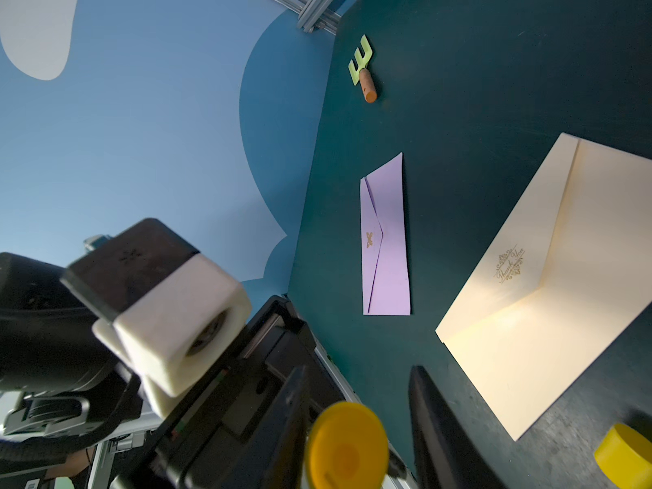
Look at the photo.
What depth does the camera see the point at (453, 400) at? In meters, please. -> ~0.282 meters.
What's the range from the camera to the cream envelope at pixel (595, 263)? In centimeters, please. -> ~18.5 centimeters.
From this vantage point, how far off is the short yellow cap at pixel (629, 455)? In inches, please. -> ~5.9 inches.
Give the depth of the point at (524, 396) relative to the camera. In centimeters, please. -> ~22.1 centimeters.
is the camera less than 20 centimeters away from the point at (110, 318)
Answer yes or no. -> Yes.
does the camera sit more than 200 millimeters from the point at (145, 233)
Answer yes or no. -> No.
